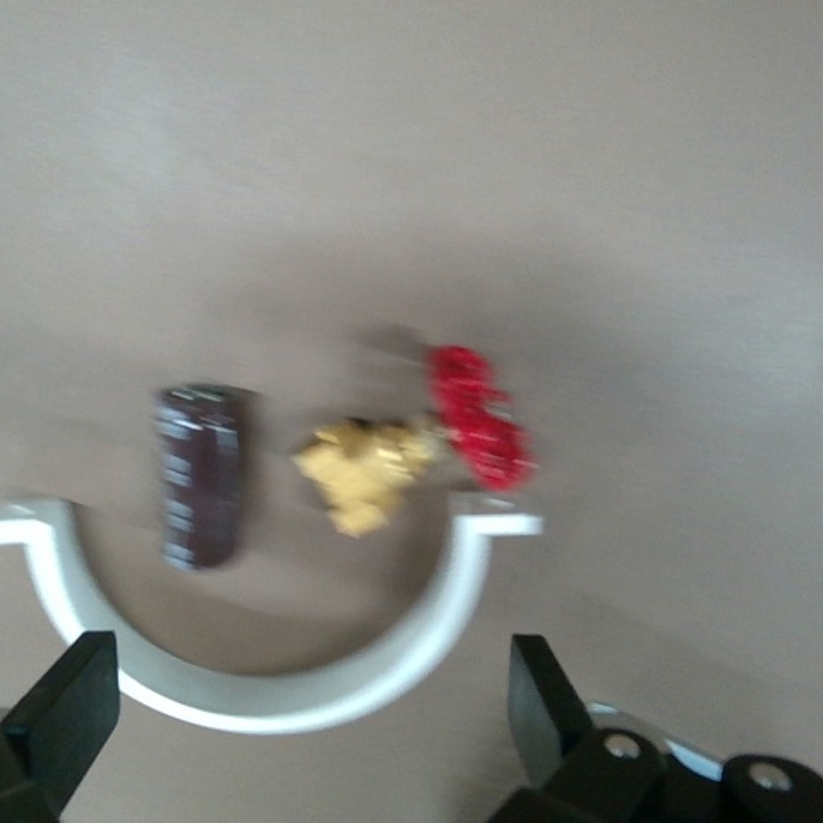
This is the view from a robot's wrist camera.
**Question:** To move the dark brown cylindrical capacitor off the picture by the shortest route, should it be slid right or left?
**Answer:** left

**Question:** Suppose the white curved clamp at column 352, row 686 and the dark brown cylindrical capacitor swapped spots. In the image, which side of the white curved clamp would the dark brown cylindrical capacitor then be on: left or right?
**Answer:** right

**Question:** Suppose a haze effect is added that grows stronger toward the top of the picture; which of the dark brown cylindrical capacitor or the white curved clamp looks hazier?
**Answer:** the dark brown cylindrical capacitor

